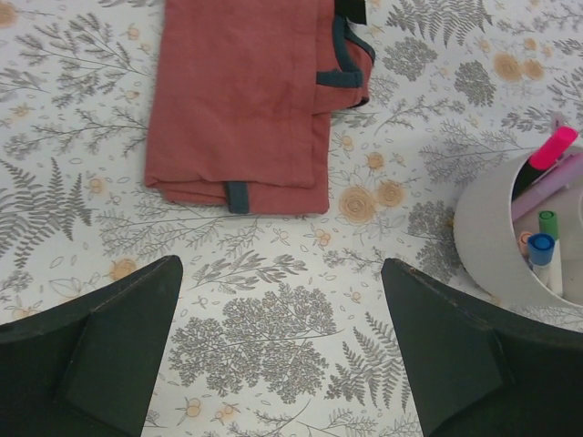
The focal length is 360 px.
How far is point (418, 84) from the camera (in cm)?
41.9
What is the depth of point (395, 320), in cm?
13.3
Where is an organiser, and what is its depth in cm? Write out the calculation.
Position in the image: (486, 234)
Opposite edges: (479, 175), (545, 305)
Apparent size = √((545 - 479)² + (305 - 175)²) = 146 px
Real size ≈ 13.3 cm
Depth = focal length · real size / apparent size = 360 · 13.3 / 146 = 32.8 cm
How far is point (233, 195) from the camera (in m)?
0.318
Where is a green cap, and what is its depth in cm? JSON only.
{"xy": [547, 218], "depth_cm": 27.4}
